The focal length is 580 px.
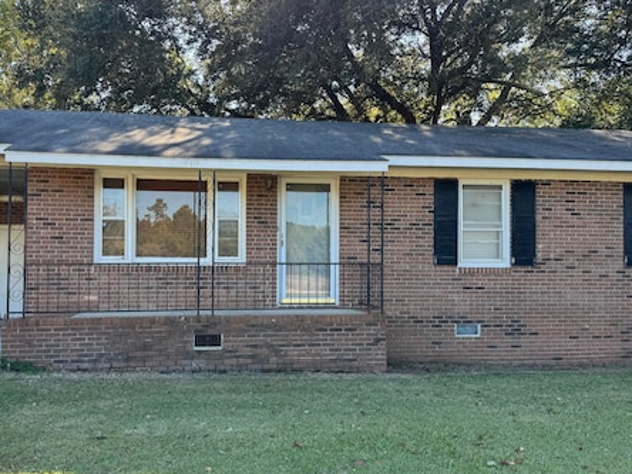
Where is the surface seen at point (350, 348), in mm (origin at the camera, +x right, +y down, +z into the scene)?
(464, 1506, 7878)

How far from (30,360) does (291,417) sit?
12.3ft

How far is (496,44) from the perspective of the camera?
16774mm

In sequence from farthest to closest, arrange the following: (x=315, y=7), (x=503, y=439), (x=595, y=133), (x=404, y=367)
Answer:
(x=315, y=7) > (x=595, y=133) > (x=404, y=367) > (x=503, y=439)

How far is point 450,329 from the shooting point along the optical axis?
350 inches

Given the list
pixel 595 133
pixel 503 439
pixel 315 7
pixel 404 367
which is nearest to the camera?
pixel 503 439

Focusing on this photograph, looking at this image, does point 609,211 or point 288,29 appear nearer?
point 609,211

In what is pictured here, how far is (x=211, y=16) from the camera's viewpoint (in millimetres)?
17130

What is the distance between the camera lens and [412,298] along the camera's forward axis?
8.81m

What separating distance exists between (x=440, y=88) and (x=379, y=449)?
1539cm

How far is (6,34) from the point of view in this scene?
1037 inches

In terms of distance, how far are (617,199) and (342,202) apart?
4321mm

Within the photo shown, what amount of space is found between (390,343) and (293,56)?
10.5m

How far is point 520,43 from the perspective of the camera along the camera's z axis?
710 inches

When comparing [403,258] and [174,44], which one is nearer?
[403,258]

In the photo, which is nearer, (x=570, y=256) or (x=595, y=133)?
(x=570, y=256)

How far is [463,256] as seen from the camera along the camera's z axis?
9043 millimetres

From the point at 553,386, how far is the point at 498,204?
117 inches

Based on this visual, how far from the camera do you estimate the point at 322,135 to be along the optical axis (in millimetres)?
9911

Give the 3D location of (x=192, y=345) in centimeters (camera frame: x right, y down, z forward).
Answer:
(-162, 143, 749)

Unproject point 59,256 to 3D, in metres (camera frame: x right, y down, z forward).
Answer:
(-3.61, 0.28, 7.86)

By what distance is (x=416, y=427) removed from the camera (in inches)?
206

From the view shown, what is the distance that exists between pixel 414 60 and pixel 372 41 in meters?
3.14
